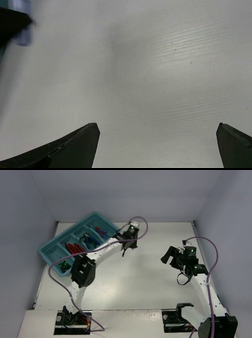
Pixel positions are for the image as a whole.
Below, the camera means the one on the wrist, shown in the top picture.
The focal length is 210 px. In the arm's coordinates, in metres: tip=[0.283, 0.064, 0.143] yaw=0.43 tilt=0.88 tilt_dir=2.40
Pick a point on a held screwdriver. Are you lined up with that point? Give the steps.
Held screwdriver: pixel (19, 5)
Going straight down, the gripper lands at: (203, 107)
Offset right in the image ≈ -0.187 m
Offset up in the image ≈ 0.127 m
Image right, in the arm's axes = (cos(yaw), sin(yaw)) = (cos(0.43), sin(0.43)) = (0.909, 0.417)
Image up, in the arm's axes = (-sin(yaw), cos(yaw)) = (-0.417, 0.909)
Move = offset right × image right + offset up × image up = -0.187 × (0.909, 0.417) + 0.127 × (-0.417, 0.909) = (-0.223, 0.037) m
New position = tip + move = (0.283, 0.064) + (-0.223, 0.037) = (0.060, 0.101) m
Length of the move = √((-0.223)² + 0.037²) = 0.226 m
Lined up (within 0.02 m)? 0.226 ≥ 0.02, so no
